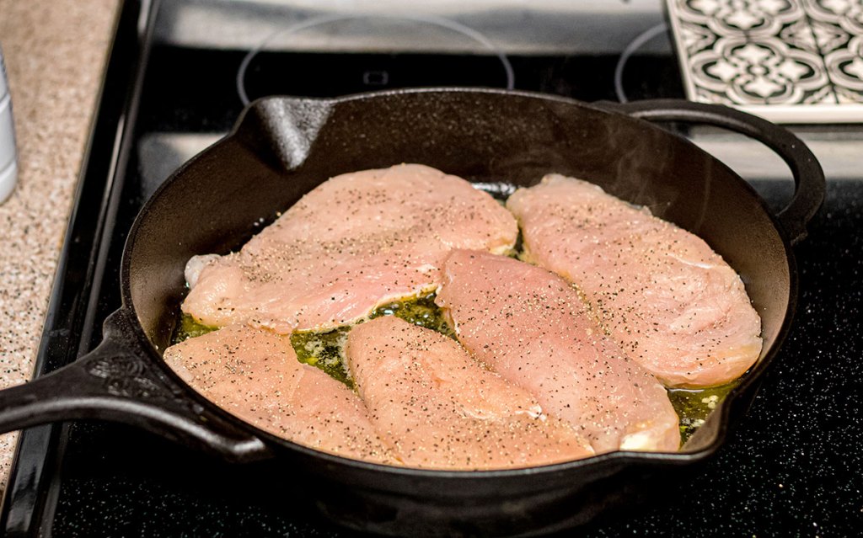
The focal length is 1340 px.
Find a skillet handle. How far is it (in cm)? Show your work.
Position in the image: (757, 132)
Edge pixels: (603, 103), (822, 195)
Span in the image = √((822 - 603)² + (195 - 103)²) = 238 px
Actual span ≈ 10.9 cm
Depth = focal length · actual span / span in the image = 1340 · 10.9 / 238 = 61.4 cm
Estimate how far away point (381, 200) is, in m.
0.641
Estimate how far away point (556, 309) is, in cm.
59.0
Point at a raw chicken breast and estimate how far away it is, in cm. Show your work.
Position in the image: (349, 250)
Edge pixels: (183, 307), (494, 201)
Span in the image = √((494 - 183)² + (307 - 201)²) = 329 px
Actual span ≈ 15.2 cm
Depth = focal length · actual span / span in the image = 1340 · 15.2 / 329 = 61.9 cm
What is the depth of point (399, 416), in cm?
54.2
